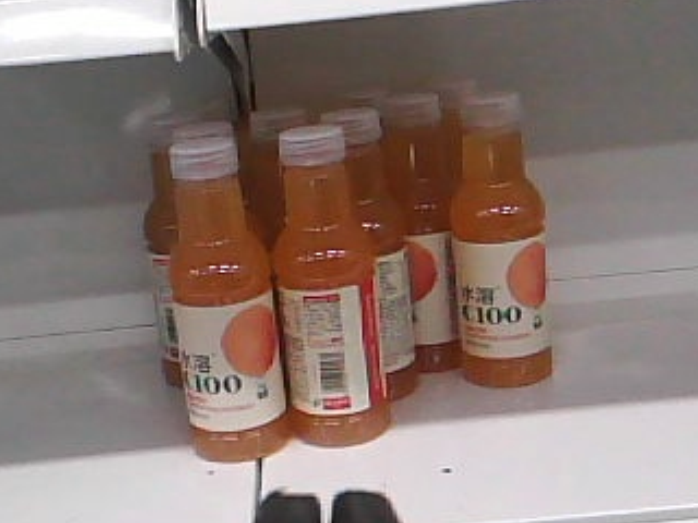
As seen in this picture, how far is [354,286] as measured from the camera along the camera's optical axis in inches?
25.52

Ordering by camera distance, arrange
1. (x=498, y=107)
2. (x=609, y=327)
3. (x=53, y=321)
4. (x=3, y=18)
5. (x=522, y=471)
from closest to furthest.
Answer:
(x=3, y=18) → (x=522, y=471) → (x=498, y=107) → (x=609, y=327) → (x=53, y=321)

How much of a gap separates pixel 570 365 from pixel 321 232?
0.744 feet

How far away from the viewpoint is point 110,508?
624 millimetres

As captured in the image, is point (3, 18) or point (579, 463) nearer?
point (3, 18)

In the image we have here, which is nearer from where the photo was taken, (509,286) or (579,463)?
(579,463)

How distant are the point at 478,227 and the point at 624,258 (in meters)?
0.220

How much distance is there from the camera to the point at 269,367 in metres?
0.659

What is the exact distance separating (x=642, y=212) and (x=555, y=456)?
306 mm

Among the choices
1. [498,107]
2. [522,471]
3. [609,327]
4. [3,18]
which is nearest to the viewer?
[3,18]

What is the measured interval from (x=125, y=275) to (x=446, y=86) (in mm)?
298

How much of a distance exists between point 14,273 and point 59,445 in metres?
0.206

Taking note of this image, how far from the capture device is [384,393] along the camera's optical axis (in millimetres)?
690

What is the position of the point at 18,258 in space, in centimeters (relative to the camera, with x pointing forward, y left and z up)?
(86.5, 26.6, 0.2)

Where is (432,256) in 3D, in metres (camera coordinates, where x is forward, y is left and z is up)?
(0.748, -0.058, 0.003)

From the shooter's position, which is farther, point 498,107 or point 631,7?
point 631,7

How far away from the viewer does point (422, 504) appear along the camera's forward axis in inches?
23.55

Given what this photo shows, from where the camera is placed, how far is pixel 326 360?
2.152 ft

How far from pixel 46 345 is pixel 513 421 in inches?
15.87

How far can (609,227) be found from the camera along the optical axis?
34.60 inches

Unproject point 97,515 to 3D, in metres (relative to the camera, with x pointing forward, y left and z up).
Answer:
(0.620, 0.146, -0.148)

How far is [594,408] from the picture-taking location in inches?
27.41

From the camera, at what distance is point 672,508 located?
0.571 m
